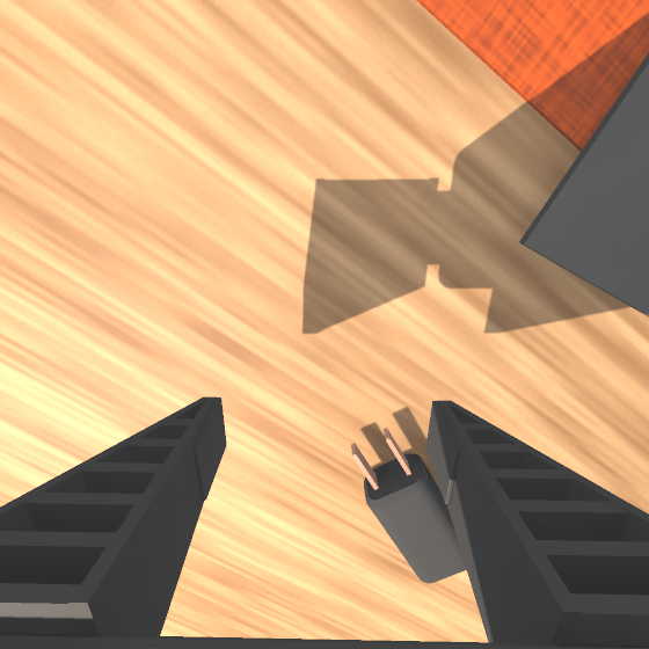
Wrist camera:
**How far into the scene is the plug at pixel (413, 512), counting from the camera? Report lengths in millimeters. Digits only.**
127

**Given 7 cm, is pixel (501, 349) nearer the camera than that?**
No.

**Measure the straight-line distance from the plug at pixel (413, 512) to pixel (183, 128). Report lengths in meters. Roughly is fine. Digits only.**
0.14

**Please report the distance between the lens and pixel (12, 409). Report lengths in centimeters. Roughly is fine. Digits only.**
13

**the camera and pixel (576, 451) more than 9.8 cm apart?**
Yes.

